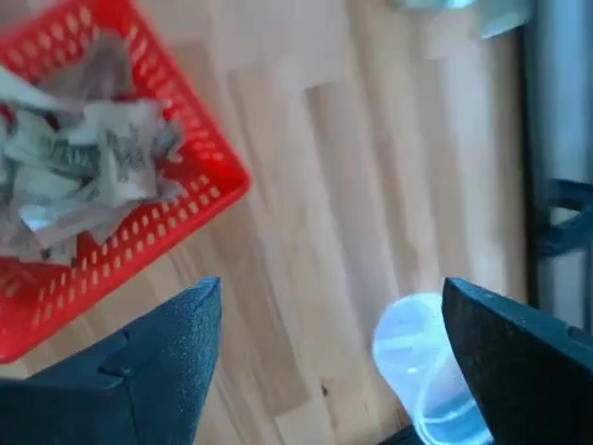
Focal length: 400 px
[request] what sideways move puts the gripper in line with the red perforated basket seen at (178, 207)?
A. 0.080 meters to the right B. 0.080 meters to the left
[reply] B.
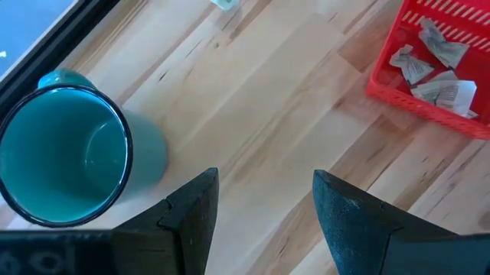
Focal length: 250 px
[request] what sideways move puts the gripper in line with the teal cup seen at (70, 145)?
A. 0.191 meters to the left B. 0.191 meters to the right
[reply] A.
